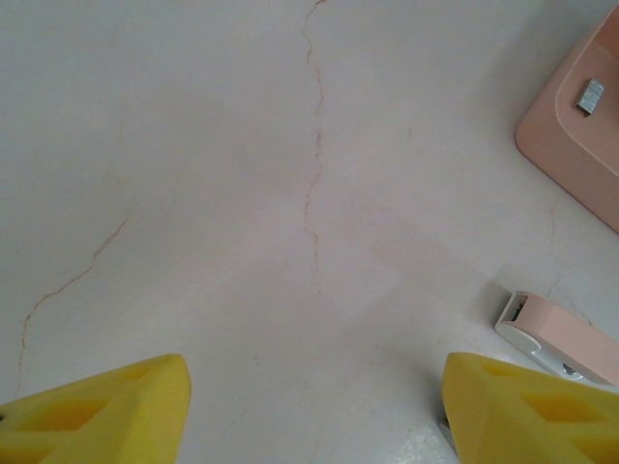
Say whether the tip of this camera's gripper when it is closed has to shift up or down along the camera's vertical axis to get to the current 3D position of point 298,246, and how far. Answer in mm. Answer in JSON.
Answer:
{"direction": "up", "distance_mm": 26}

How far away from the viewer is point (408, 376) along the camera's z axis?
0.222m

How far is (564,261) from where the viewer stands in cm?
25.0

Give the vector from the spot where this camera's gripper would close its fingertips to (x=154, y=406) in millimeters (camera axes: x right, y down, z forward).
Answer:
(-33, 0, -17)

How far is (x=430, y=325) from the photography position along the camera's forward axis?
22.9 cm

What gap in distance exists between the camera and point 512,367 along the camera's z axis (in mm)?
80

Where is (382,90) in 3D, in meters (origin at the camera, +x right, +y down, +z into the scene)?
(0.048, -0.093, 0.249)

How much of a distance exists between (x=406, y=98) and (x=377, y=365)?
6.73 inches

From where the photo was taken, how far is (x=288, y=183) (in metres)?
0.229

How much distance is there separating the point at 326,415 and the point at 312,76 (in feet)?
0.669

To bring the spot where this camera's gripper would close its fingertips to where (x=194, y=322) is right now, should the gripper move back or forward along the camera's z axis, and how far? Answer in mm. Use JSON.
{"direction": "forward", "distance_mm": 114}

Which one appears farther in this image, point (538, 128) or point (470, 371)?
point (538, 128)

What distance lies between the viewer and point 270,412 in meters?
0.207

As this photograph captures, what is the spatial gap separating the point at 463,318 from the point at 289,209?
12.6 cm

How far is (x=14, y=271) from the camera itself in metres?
0.198

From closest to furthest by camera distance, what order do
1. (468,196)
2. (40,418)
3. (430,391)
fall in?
(40,418) < (430,391) < (468,196)

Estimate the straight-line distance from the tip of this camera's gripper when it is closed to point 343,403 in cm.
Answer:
13.6

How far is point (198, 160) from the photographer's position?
0.222 m

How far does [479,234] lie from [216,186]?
167 millimetres

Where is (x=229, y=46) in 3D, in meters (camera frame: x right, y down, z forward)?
(-0.050, -0.116, 0.237)

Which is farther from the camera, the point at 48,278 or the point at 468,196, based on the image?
the point at 468,196

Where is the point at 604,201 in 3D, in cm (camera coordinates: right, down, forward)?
(18.9, -1.9, 24.1)

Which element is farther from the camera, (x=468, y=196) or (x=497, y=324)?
(x=468, y=196)

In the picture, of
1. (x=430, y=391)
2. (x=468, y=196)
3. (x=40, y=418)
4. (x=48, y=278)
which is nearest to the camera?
(x=40, y=418)

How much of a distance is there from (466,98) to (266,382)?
0.224 meters

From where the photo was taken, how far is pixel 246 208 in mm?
222

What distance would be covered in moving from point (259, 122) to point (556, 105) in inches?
6.88
